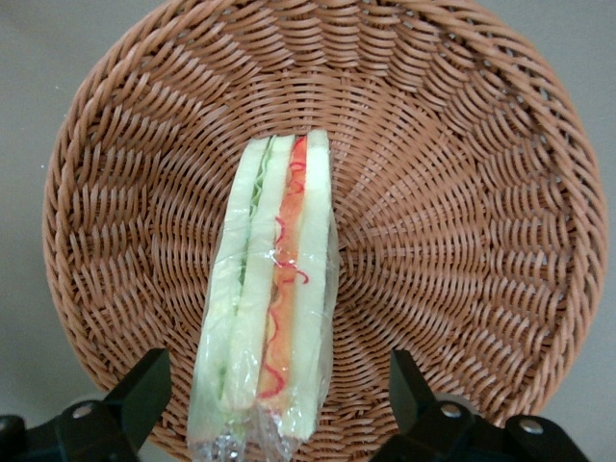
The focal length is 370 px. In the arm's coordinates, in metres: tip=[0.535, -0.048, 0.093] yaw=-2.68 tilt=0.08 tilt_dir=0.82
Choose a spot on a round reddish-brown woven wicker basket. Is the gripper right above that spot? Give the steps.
Round reddish-brown woven wicker basket: at (469, 202)
Where the gripper would land: (282, 355)
Gap right in the image ≈ 0.101 m
Gap up in the image ≈ 0.059 m
Image right, in the arm's axes = (cos(yaw), sin(yaw)) = (cos(-2.68), sin(-2.68)) = (-0.895, -0.445)
Image up, in the arm's axes = (-sin(yaw), cos(yaw)) = (0.445, -0.895)
Move = gap right × image right + gap up × image up = 0.101 × (-0.895, -0.445) + 0.059 × (0.445, -0.895) = (-0.064, -0.098) m
Goal = tip + move = (0.535, -0.048) + (-0.064, -0.098) = (0.471, -0.146) m
Length of the move = √((-0.064)² + (-0.098)²) = 0.117 m
Lined up (within 0.02 m)? 0.117 ≥ 0.02, so no
